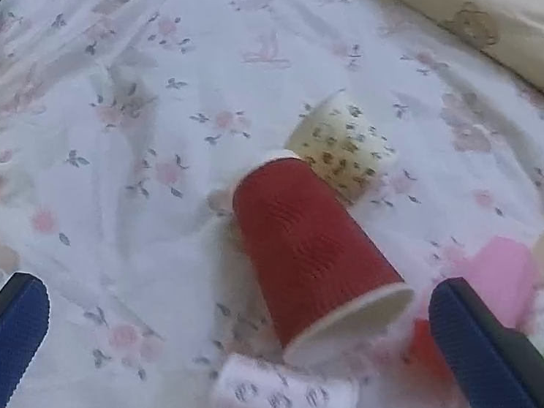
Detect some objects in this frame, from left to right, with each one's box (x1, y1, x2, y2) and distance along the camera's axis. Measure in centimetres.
red paper cup: [233, 152, 414, 368], 22.5 cm
white patterned paper cup: [287, 90, 396, 203], 32.4 cm

